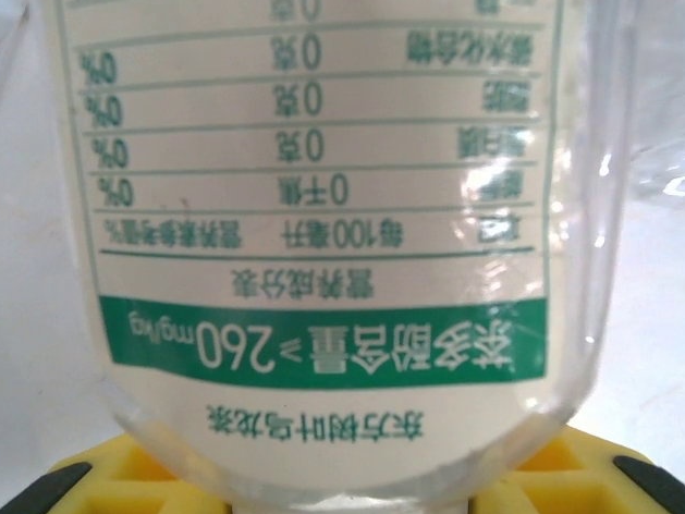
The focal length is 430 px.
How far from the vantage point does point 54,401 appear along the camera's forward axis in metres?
0.15

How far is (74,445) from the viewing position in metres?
0.15

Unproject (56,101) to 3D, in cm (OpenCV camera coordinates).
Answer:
(-11.3, -6.1, 16.8)

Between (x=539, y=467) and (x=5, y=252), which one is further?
(x=5, y=252)

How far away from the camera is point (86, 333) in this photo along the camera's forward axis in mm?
159

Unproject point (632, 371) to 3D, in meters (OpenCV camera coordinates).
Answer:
(0.124, 0.049, 0.181)

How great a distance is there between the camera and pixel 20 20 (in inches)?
6.76

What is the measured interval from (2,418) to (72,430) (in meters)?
0.02

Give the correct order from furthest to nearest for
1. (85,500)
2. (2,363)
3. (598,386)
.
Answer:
(598,386), (2,363), (85,500)

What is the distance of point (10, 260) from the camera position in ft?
0.52

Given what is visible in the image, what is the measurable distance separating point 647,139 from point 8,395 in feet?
0.94

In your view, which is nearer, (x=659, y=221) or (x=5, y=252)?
(x=5, y=252)

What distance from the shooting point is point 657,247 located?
0.19 metres

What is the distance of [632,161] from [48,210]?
250mm

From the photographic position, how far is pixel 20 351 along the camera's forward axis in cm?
15.6

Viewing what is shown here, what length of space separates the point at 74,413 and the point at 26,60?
0.14 meters

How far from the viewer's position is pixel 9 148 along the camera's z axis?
0.541 ft

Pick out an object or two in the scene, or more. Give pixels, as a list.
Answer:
- clear plastic bottle (321, 213)
